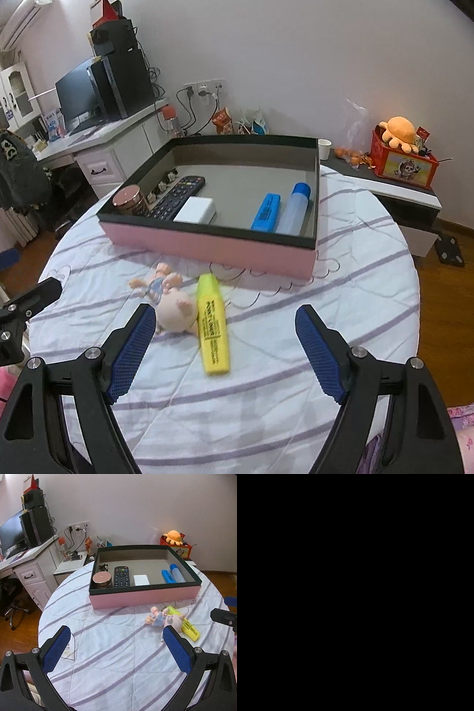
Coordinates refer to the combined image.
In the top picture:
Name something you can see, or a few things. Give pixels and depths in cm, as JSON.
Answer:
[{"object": "yellow highlighter", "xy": [212, 325], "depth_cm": 19.1}, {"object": "small plush doll", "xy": [173, 306], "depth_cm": 18.1}, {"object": "red toy box", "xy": [405, 164], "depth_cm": 76.8}, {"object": "low cabinet", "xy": [407, 197], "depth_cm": 76.3}, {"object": "pink box", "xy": [210, 248], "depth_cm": 23.7}]

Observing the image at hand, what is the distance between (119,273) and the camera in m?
0.260

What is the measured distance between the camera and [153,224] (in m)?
0.241

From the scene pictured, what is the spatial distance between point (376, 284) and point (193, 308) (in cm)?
19.1

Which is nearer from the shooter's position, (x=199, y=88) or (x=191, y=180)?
(x=191, y=180)

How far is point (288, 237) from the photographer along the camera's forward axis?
7.68 inches

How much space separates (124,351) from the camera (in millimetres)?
71

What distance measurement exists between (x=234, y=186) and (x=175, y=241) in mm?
148

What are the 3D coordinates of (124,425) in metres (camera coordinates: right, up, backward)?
(-0.100, -0.169, -0.130)

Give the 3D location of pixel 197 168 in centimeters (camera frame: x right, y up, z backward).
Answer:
(-7.4, 13.3, -41.2)

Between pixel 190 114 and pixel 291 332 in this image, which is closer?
pixel 291 332

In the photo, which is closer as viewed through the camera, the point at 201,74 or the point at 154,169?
the point at 154,169

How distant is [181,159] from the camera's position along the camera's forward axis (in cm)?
42.8

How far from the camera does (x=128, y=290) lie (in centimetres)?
24.1

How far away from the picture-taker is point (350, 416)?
4.2 centimetres

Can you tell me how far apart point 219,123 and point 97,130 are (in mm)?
628

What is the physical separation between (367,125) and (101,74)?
1.322m

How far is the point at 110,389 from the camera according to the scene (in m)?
0.054
